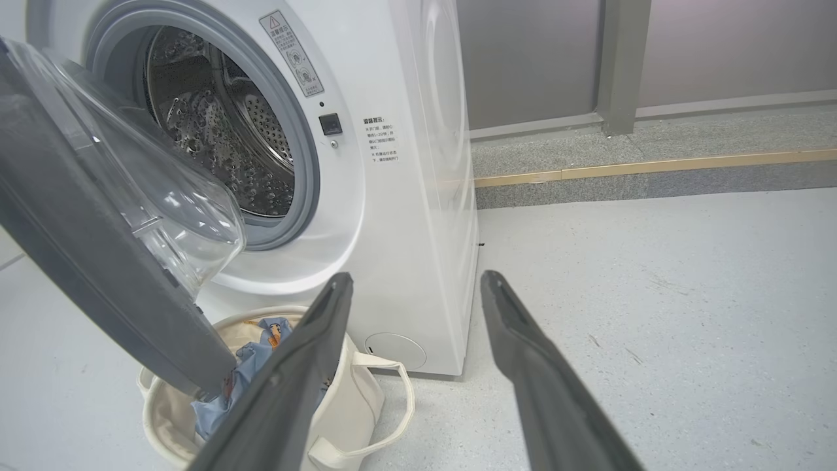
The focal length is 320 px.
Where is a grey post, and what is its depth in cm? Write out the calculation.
Pixel: (620, 61)
Edge pixels: (600, 65), (641, 68)
Size in pixels = sqrt((641 - 600)^2 + (68 - 65)^2) = 41 px
Real size: about 12.5 cm
Depth = focal length * real size / size in pixels = 320 * 12.5 / 41 = 97.6 cm
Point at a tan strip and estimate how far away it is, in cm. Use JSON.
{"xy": [571, 172], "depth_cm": 100.9}
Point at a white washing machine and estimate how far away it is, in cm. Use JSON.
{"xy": [303, 90], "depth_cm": 36.9}
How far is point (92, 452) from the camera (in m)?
0.610
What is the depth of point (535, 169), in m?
1.051
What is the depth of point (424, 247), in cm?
43.6
